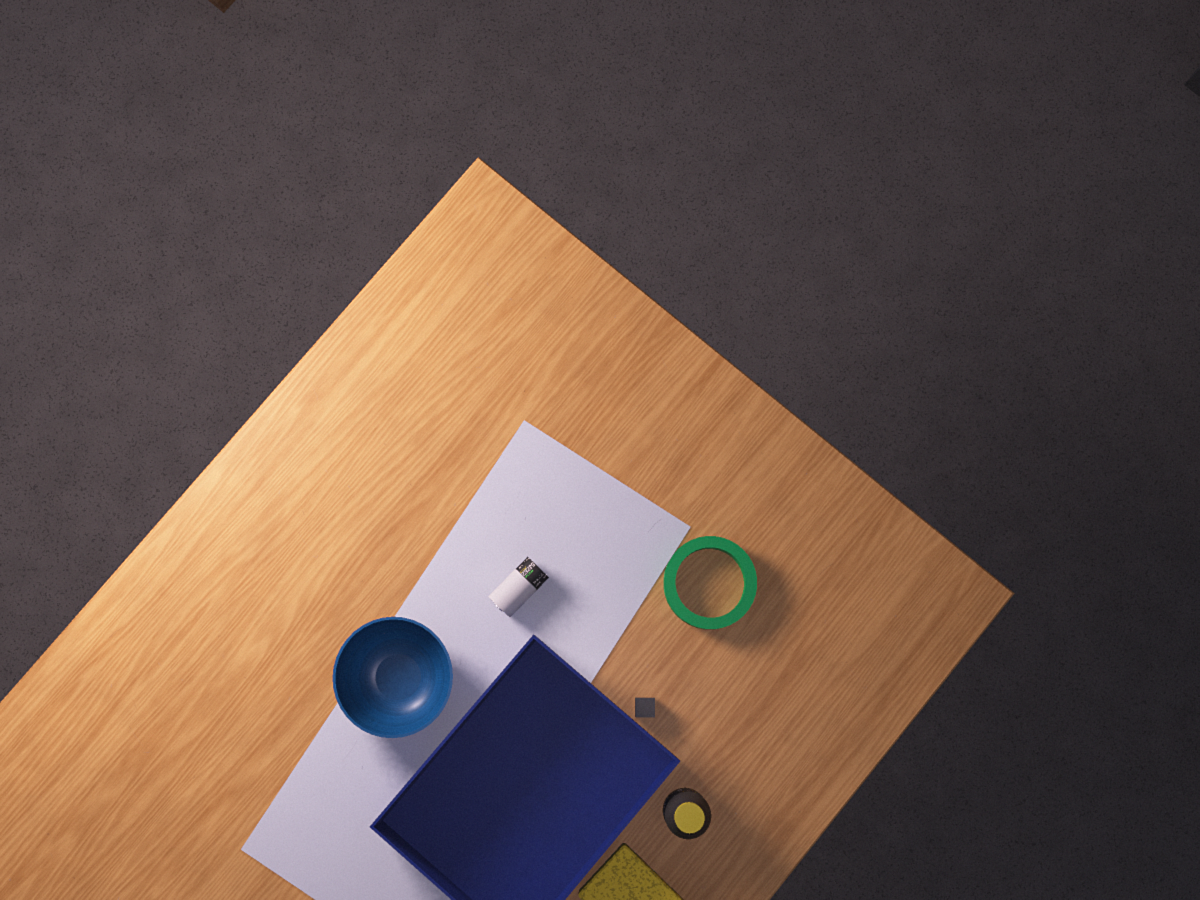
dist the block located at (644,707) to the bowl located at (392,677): 1ft
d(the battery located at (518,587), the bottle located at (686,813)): 1ft
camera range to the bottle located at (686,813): 5ft
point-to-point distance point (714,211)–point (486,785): 4ft
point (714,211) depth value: 9ft
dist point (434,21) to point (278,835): 5ft
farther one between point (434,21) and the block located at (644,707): Point (434,21)
